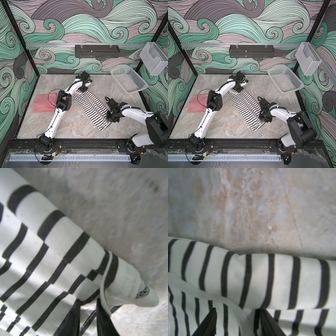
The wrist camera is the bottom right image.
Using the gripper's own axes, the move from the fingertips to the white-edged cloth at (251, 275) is 0.012 m right, 0.037 m up and 0.005 m forward.
